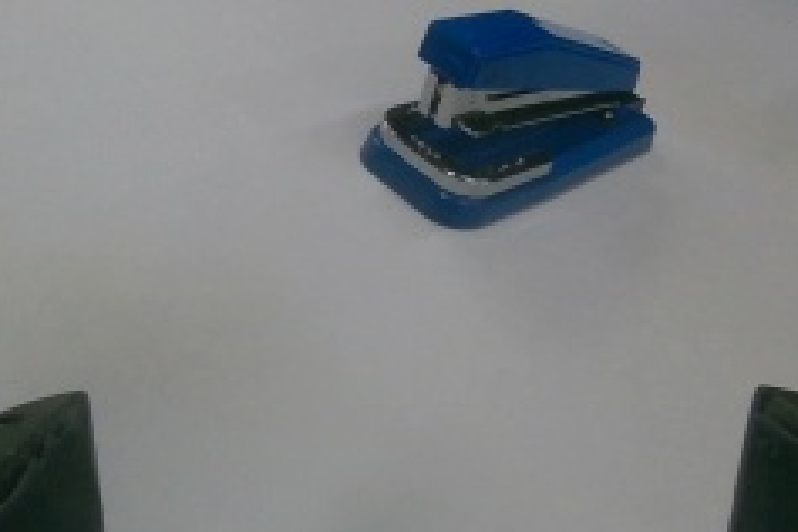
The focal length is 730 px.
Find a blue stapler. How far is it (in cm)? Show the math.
Location: (523, 119)
Opposite edges: (460, 226), (569, 33)
Size in pixels = √((569 − 460)² + (226 − 33)²) = 222 px
Physical size ≈ 7.8 cm
Distance from the camera = focal length × physical size / size in pixels = 730 × 7.8 / 222 = 25.6 cm
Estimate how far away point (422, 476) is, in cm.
18.1
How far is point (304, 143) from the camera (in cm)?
27.3
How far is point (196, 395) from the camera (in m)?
0.19
